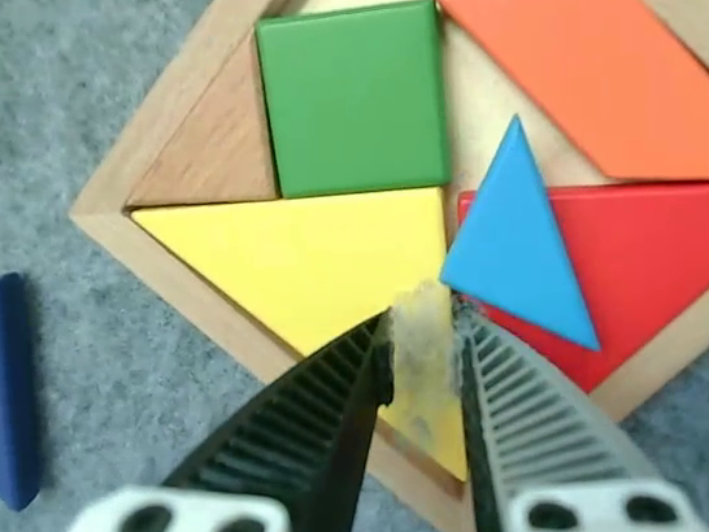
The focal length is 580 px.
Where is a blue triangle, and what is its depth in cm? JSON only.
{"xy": [520, 236], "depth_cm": 11.1}
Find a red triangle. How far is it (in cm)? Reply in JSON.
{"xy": [675, 249], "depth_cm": 11.6}
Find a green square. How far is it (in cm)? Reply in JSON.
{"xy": [352, 101], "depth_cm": 11.6}
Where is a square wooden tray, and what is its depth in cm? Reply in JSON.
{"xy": [175, 101], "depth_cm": 12.2}
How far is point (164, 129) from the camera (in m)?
0.124
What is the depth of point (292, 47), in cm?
11.5
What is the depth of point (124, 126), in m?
0.135
